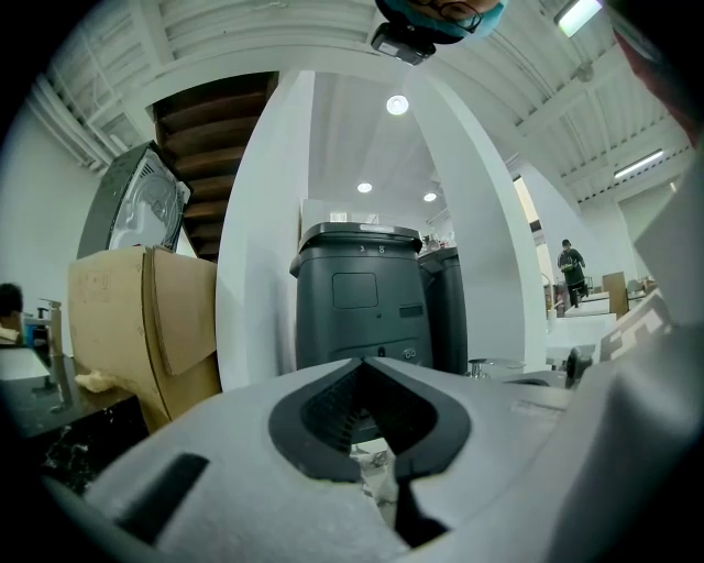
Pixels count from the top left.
Query: When you look at this picture and think about how far things are from the camera, which would you say is nearer, the spot at (443, 221) or the spot at (298, 129)?
Result: The spot at (298, 129) is closest.
Query: Which is at less depth: the spot at (348, 238) or the spot at (355, 165)?
Result: the spot at (348, 238)
Query: As seen in the photo, which lies farther from the camera: the spot at (416, 151) or the spot at (437, 322)?
Result: That's the spot at (416, 151).
Query: What depth would a depth sensor at the camera report for the spot at (257, 169)?
Result: It's 19.1 inches away.
